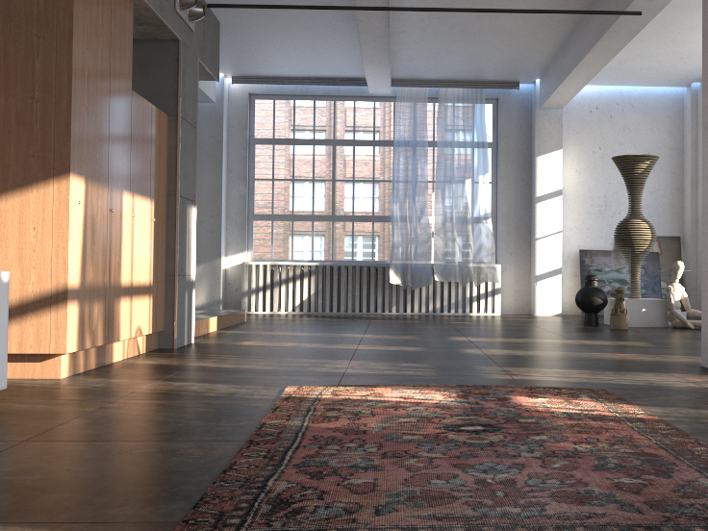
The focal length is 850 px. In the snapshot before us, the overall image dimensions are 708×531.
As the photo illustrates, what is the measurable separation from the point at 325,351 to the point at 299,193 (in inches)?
300

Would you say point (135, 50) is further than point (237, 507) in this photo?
Yes

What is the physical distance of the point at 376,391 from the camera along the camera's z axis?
461 cm

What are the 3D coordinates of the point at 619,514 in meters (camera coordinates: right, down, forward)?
(0.73, 0.68, 2.29)

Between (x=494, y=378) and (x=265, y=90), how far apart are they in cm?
1033

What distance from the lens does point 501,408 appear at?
4091mm

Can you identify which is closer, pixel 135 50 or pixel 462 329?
pixel 135 50

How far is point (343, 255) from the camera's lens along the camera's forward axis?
14631 millimetres

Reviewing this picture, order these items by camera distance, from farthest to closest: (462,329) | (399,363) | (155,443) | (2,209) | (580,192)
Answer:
(580,192) > (462,329) > (399,363) > (2,209) > (155,443)

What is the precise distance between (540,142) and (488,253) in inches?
83.2

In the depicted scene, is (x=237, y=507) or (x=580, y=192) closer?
(x=237, y=507)

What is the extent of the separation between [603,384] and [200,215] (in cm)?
1026

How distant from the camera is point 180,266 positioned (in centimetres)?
776

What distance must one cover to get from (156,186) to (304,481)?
502 centimetres

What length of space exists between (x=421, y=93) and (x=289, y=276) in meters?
3.82

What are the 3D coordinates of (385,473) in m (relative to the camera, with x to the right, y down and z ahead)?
(0.10, 0.68, 2.79)

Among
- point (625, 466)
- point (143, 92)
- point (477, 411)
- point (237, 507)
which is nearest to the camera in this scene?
point (237, 507)

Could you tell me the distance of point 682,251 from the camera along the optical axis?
566 inches

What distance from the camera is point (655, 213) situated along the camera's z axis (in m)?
14.4

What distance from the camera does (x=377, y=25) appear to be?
31.6 feet

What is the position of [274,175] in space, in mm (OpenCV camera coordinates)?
(-1342, -1536, 14703)

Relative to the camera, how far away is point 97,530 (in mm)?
2251

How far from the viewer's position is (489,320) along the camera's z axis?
12432 millimetres
